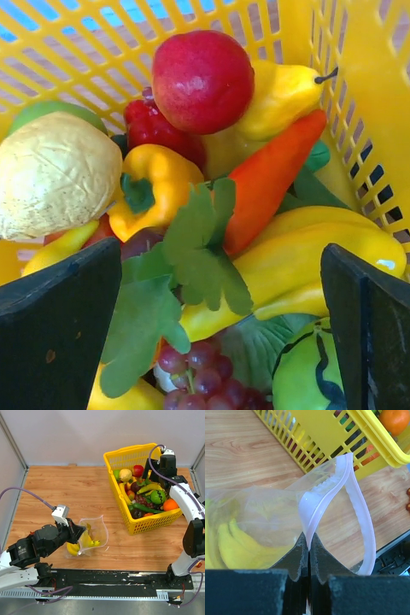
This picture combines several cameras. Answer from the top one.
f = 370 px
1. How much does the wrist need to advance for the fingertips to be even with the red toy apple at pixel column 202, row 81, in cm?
Approximately 13.2 centimeters
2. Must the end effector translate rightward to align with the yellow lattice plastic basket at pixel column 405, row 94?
Yes
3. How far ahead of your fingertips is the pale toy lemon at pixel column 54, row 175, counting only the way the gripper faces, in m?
Approximately 0.060 meters
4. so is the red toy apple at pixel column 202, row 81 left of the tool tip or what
Yes
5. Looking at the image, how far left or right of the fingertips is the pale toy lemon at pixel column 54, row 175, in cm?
9.5 centimeters left
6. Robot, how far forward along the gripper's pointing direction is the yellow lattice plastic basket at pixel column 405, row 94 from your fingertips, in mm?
Approximately 63 millimeters
